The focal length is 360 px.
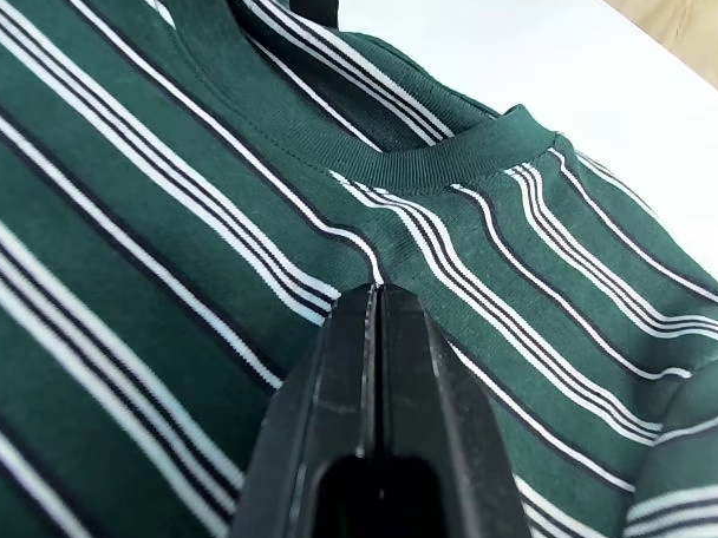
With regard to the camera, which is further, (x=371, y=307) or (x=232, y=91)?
(x=232, y=91)

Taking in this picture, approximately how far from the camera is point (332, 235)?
11.1 centimetres

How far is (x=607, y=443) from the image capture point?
0.105m

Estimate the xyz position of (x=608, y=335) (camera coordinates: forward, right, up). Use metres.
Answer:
(0.120, 0.085, -0.023)

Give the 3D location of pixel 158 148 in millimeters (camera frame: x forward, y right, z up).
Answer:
(97, -52, 32)

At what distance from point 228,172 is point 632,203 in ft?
0.431

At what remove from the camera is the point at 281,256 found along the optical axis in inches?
4.04

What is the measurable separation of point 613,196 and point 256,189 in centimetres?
12.1

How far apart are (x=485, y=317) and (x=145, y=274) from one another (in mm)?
93

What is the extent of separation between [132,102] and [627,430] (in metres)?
0.179

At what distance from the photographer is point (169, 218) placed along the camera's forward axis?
0.091 meters

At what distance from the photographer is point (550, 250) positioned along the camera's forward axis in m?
0.122

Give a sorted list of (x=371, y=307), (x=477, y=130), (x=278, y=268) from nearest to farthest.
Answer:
(x=371, y=307) → (x=278, y=268) → (x=477, y=130)

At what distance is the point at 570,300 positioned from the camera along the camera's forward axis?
0.116 metres

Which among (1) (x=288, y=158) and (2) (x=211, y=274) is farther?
(1) (x=288, y=158)

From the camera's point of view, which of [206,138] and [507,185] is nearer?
[206,138]

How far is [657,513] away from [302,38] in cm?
20.4

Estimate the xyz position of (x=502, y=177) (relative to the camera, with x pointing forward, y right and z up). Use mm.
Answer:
(134, 53, 34)

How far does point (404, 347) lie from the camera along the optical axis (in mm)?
63

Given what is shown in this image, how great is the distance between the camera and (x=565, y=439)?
0.102 metres

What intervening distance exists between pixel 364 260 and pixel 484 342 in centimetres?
4.4

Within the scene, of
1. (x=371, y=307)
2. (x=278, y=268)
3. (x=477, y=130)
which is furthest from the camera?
(x=477, y=130)

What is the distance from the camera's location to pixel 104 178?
9.6cm
